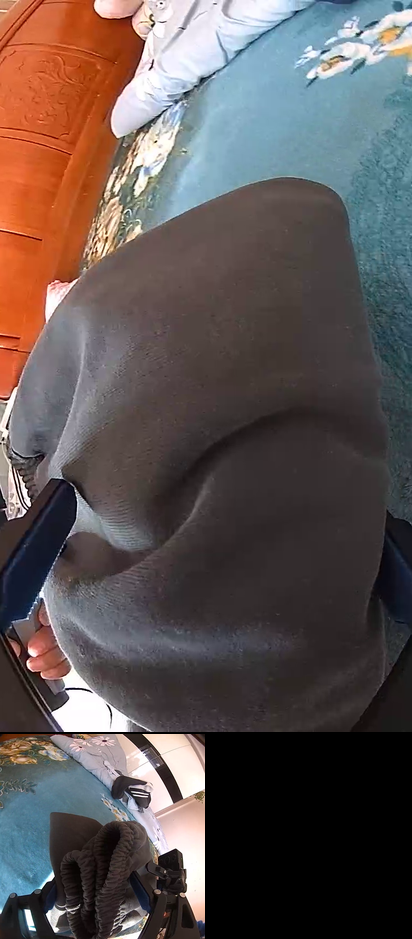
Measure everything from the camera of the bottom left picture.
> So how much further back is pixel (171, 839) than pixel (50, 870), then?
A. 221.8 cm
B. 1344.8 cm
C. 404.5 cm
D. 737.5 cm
A
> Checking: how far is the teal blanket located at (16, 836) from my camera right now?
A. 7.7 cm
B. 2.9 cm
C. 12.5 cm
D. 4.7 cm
C
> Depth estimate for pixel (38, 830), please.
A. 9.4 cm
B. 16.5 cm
B
